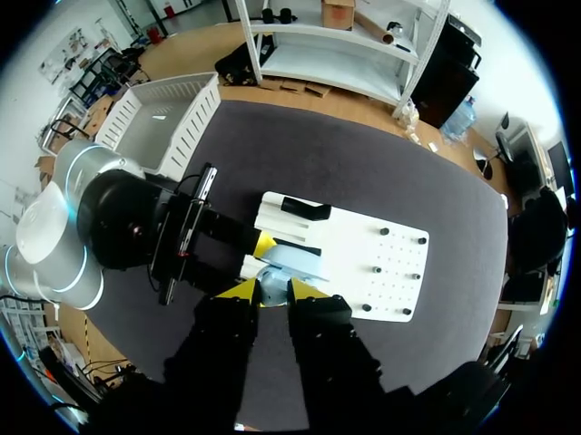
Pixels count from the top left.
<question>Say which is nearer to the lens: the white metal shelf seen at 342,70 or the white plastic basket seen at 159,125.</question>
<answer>the white plastic basket</answer>
